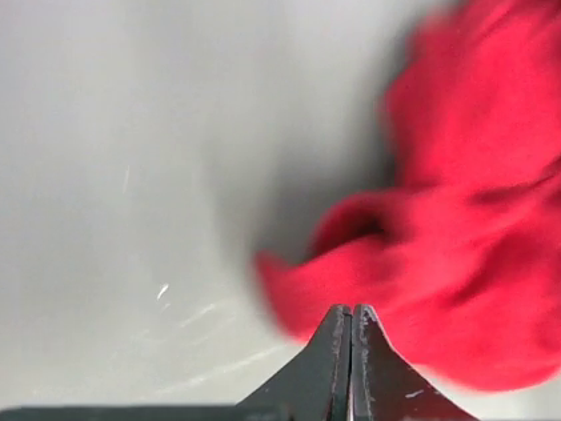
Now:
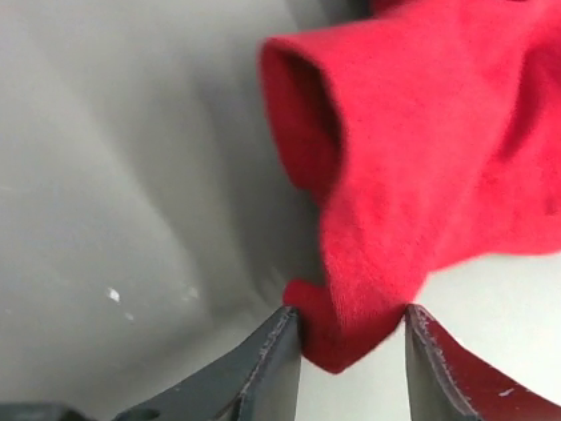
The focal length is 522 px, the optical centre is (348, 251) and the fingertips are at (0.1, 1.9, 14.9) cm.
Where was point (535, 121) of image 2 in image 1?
[487, 294]
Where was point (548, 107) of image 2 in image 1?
[499, 283]
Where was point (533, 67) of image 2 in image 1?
[504, 254]
